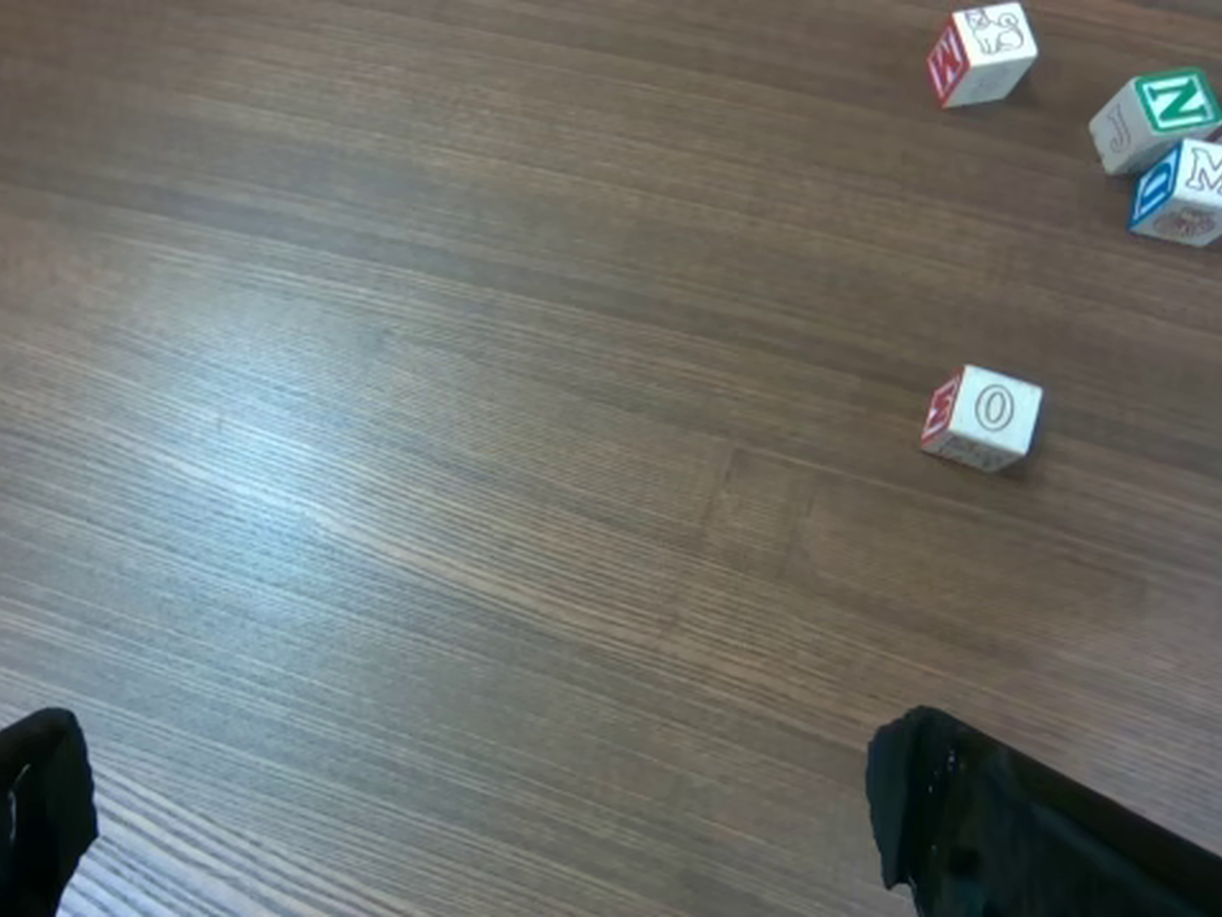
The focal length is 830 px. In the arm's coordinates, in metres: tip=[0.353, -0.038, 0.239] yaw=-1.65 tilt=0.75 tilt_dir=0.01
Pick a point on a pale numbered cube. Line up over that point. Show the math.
Pale numbered cube: pixel (1197, 187)
Where the gripper would land: (538, 724)
Offset right in the image: about 0.286 m
Offset up in the image: about 0.223 m
Image right, in the arm's axes = (cos(yaw), sin(yaw)) = (cos(-1.65), sin(-1.65)) = (-0.079, -0.997)
Image up, in the arm's axes = (-sin(yaw), cos(yaw)) = (0.997, -0.079)
Move = offset right * image right + offset up * image up = 0.286 * (-0.079, -0.997) + 0.223 * (0.997, -0.079) = (0.200, -0.303) m
New position = tip + move = (0.353, -0.038) + (0.200, -0.303) = (0.553, -0.341) m
Distance to move = sqrt(0.200^2 + (-0.303)^2) = 0.363 m
Lined up already (within 0.02 m)? 0.363 >= 0.02, so no
